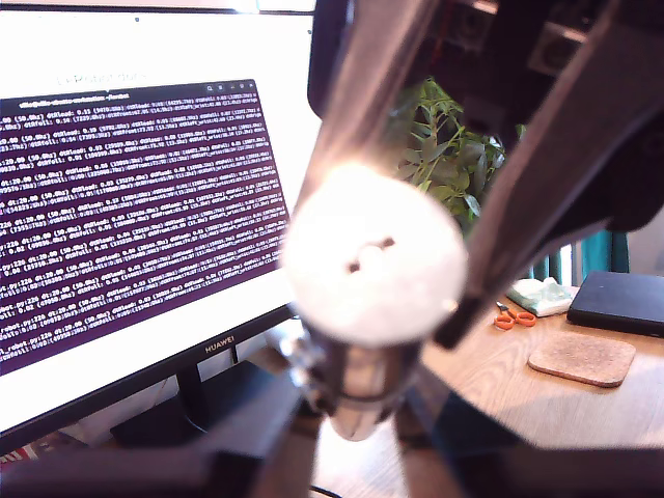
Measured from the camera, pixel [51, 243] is 14.5 inches away.
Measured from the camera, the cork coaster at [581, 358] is 22.0 inches away.
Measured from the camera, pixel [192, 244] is 17.6 inches away.
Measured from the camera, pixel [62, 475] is 2.2 inches away.
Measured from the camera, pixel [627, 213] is 4.4 inches away.
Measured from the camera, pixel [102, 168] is 15.4 inches away.
